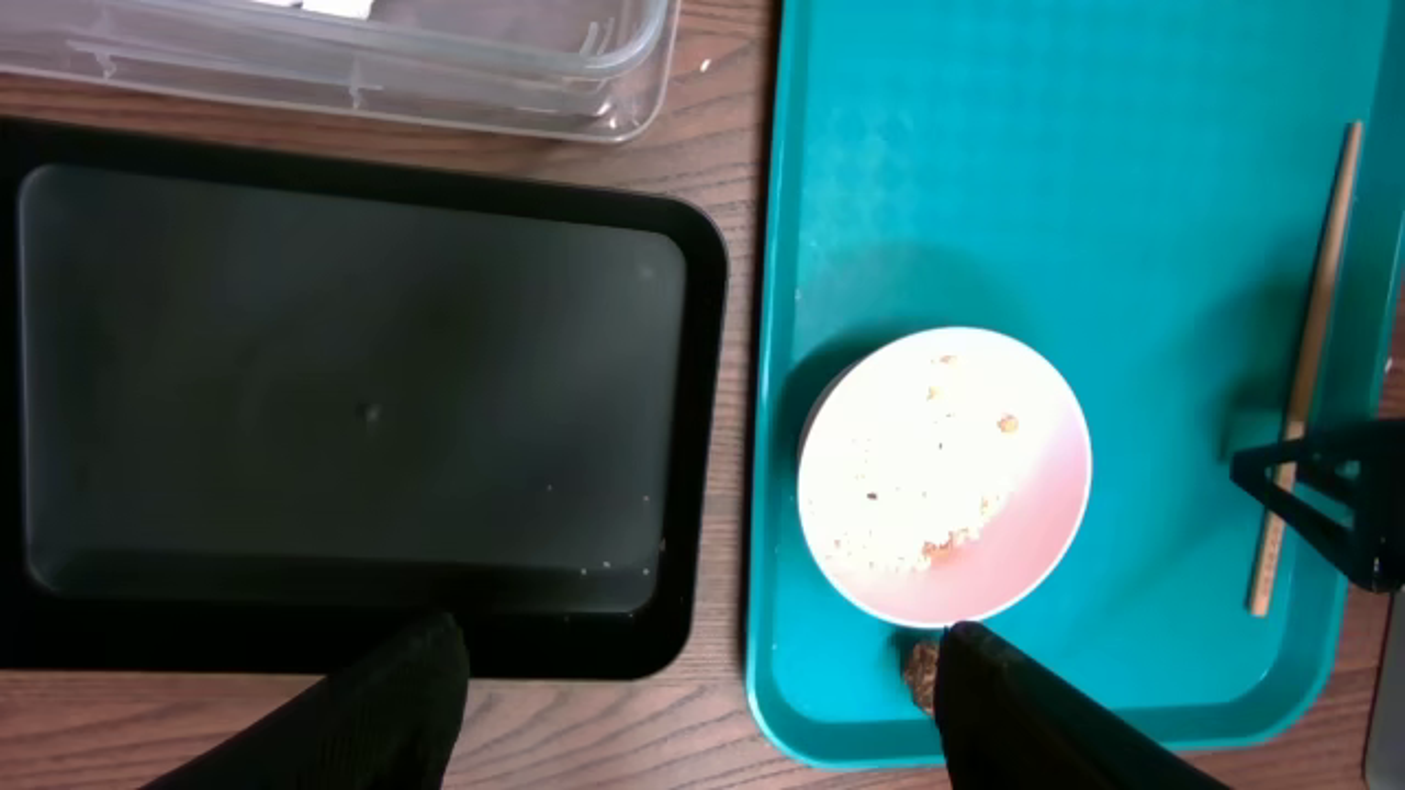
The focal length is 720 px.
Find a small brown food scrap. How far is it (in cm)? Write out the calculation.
Position in the image: (918, 668)
Edge pixels: (917, 704), (922, 641)
Size in pixels = sqrt((922 - 917)^2 + (704 - 641)^2) = 63 px
Actual size ≈ 2.8 cm
Depth = focal length * actual size / size in pixels = 720 * 2.8 / 63 = 32.0 cm
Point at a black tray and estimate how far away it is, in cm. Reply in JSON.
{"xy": [367, 360], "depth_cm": 28.2}
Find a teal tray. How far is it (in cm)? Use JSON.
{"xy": [1057, 161], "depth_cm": 31.3}
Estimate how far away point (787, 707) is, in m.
0.332
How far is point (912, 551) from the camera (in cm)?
31.2
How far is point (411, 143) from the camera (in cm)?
27.5
